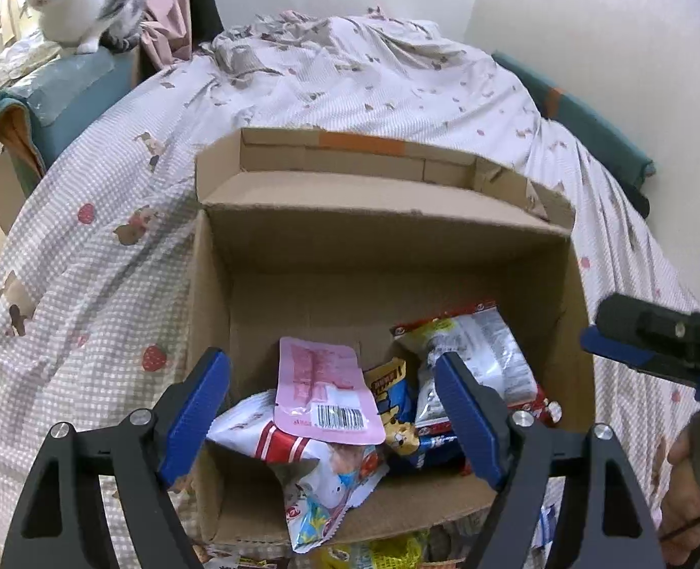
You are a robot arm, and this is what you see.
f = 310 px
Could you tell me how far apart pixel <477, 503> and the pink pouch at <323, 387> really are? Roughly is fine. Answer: The distance from pixel <477, 503> to the pink pouch at <323, 387> is 0.12 m.
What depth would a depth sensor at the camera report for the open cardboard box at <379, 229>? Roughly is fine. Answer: The scene depth at the open cardboard box at <379, 229> is 0.19 m.
